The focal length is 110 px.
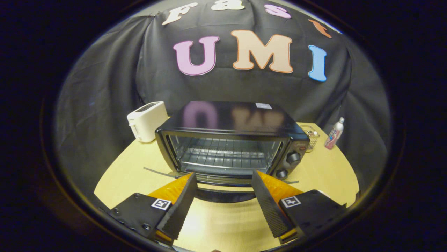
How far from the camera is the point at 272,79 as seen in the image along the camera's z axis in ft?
1.830

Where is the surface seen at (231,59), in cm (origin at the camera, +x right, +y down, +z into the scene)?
(2.9, -44.8, 51.4)

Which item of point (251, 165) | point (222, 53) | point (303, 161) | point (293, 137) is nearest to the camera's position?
point (293, 137)

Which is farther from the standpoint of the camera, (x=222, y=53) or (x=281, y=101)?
(x=281, y=101)

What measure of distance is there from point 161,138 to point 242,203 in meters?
0.256

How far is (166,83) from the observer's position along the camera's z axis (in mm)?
634

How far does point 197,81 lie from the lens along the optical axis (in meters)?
0.614

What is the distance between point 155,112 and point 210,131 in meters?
0.428

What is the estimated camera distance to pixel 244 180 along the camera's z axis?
270 mm

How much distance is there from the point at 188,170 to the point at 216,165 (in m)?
0.078

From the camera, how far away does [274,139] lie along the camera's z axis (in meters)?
0.190

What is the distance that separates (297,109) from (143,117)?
0.862 metres

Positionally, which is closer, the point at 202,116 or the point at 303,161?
the point at 202,116

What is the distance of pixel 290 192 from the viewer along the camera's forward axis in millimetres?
79

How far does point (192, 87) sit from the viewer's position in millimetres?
642

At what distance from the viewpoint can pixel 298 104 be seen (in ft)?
2.042

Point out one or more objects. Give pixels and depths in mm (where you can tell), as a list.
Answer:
- black toaster oven (231, 120): 233 mm
- small clear dish (311, 135)
- round yellow table (325, 171)
- white pop-up toaster (146, 120): 411 mm
- wire rack (223, 155)
- small bottle (334, 133)

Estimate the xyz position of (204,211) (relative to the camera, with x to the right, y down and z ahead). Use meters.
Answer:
(-0.054, 0.223, 0.205)
